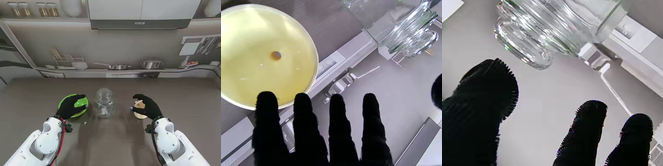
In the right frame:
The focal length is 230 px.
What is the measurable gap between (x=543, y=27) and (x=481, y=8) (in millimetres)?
529

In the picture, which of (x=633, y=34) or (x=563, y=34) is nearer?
(x=563, y=34)

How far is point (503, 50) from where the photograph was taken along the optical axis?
59.4 cm

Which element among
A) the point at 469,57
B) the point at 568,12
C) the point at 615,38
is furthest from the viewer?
the point at 469,57

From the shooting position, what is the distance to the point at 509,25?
0.666 feet

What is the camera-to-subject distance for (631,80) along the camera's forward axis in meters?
0.454

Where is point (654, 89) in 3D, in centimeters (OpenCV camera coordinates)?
(20.4, 1.3, 43.3)

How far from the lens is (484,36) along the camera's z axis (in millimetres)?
629

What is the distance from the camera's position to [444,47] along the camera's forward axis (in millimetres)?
659

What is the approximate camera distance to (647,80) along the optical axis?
44.1 centimetres

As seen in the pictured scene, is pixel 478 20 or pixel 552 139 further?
pixel 478 20

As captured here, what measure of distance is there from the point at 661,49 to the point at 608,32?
12.16 inches

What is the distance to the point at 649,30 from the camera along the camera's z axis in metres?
0.476

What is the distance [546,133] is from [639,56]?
25.3cm

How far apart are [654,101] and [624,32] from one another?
0.555 ft

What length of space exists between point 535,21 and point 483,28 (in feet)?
1.584

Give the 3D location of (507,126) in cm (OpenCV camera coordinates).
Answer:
(-9.1, 9.1, 52.0)

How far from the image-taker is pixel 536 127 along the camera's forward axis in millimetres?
496

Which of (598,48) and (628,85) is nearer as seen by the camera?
(628,85)

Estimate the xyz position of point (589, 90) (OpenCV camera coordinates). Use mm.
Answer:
(78, 16, 478)

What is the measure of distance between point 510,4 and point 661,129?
1.139 ft

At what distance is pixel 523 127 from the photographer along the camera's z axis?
19.91 inches

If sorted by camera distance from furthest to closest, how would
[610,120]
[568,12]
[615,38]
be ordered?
[615,38] > [610,120] > [568,12]
